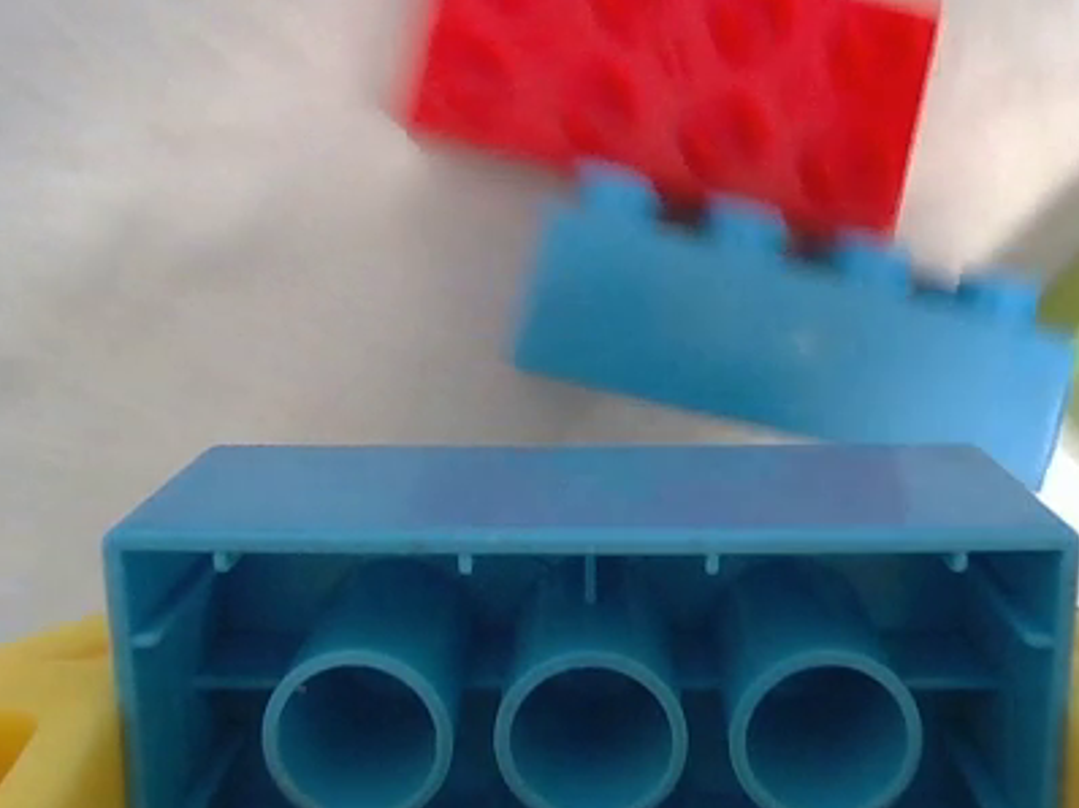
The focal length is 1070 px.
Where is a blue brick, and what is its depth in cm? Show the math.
Position in the image: (424, 673)
Edge pixels: (117, 673), (1066, 673)
Apparent span = 1066 - 117 = 949 px
Physical span ≈ 6.3 cm
Depth = focal length * physical span / apparent span = 1070 * 6.3 / 949 = 7.1 cm
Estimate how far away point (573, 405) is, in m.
0.15
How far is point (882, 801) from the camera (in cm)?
6.8
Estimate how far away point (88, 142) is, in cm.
14.6
